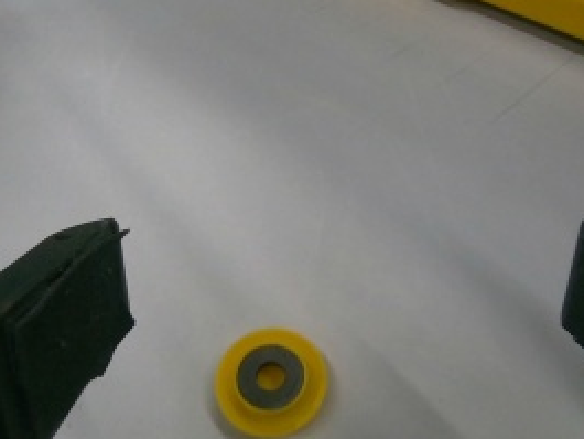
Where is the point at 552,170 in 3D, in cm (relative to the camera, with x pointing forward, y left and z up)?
(17.7, -9.8, 1.8)

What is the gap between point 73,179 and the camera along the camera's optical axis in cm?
18.8

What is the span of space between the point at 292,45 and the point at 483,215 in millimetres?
132

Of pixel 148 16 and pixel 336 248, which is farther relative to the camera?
pixel 148 16

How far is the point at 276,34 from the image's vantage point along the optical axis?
0.248 meters

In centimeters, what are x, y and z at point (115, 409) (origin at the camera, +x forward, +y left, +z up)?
(13.0, 4.8, -5.1)

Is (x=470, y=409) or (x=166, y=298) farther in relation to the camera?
(x=166, y=298)

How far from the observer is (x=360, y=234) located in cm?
16.4

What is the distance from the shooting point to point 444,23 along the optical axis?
246 millimetres

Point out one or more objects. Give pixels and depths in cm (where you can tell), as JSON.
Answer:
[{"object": "small yellow ring", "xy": [274, 384]}, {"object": "white tabletop", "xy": [303, 142], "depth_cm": 19.5}]

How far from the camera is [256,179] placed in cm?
18.2

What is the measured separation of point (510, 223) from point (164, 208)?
0.401 feet

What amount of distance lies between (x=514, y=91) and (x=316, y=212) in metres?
0.110

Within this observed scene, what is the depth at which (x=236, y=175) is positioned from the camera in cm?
18.5

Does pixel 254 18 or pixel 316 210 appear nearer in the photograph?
pixel 316 210

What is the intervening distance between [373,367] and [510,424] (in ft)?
0.124

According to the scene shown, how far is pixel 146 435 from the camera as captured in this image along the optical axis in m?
0.125

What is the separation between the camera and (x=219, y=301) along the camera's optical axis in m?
0.150
